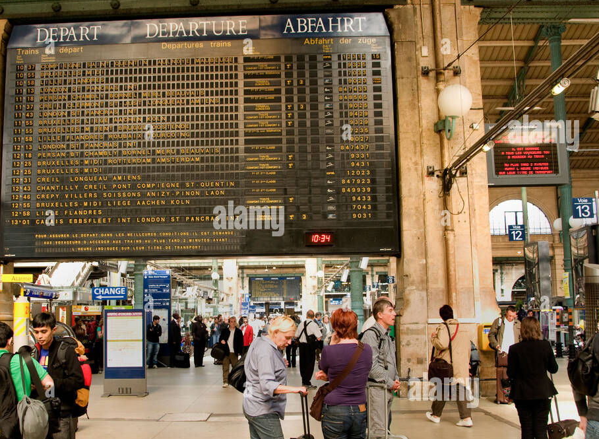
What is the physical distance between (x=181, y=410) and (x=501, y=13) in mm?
9218

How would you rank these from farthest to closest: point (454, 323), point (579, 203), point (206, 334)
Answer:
point (579, 203), point (206, 334), point (454, 323)

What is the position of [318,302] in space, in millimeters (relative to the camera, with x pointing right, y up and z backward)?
(1183, -5407, -34864)

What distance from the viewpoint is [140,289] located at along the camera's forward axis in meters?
18.4

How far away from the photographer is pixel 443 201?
31.5 ft

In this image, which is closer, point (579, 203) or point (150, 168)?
point (150, 168)

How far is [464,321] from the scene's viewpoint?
30.5ft

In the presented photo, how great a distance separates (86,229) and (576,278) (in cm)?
870

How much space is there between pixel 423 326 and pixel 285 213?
119 inches

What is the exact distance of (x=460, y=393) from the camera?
7.53 m

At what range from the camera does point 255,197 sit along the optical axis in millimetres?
8990

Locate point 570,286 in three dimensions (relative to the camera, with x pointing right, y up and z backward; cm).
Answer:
(954, -239, -1991)

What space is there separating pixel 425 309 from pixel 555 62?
11701mm

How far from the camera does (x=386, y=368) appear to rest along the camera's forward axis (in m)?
4.73

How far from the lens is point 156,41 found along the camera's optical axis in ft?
30.9

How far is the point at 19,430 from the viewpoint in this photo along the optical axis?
11.3 ft

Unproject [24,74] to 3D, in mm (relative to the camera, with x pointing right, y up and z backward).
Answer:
(-4865, 2567, -9240)

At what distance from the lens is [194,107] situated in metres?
9.17

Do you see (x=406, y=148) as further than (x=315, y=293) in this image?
No

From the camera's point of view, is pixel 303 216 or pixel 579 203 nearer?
pixel 303 216

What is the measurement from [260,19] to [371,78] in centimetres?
218

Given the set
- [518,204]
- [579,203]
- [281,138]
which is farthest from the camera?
[518,204]

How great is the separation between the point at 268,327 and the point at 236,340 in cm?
859
